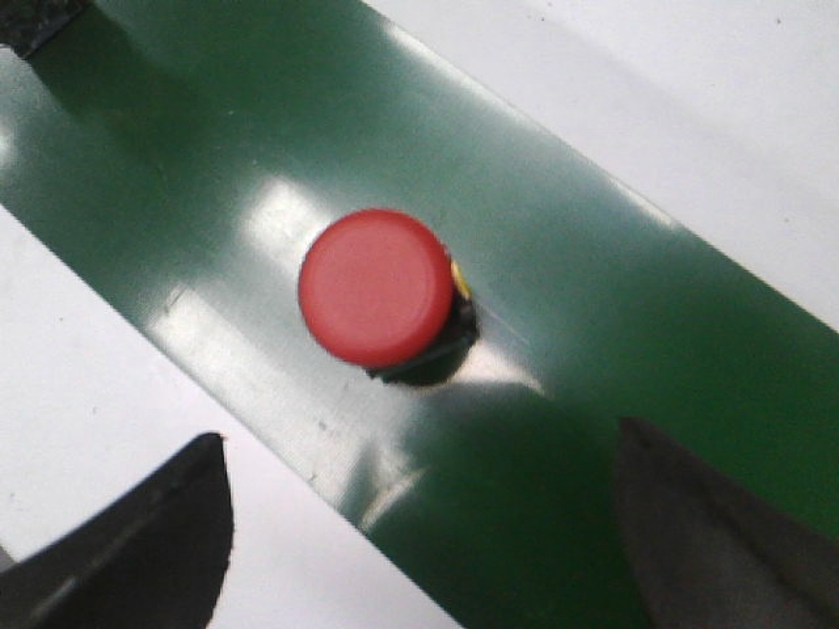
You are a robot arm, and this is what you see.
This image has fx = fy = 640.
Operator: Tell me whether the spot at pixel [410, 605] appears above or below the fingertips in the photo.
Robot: In the photo, the spot at pixel [410, 605] is below the fingertips.
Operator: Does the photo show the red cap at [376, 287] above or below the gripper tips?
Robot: The red cap at [376, 287] appears above the gripper tips in the photo.
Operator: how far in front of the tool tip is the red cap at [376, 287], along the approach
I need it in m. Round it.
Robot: Around 0.03 m forward.
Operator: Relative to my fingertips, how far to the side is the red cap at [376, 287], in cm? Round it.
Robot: 1 cm to the left to line up with the red cap at [376, 287].
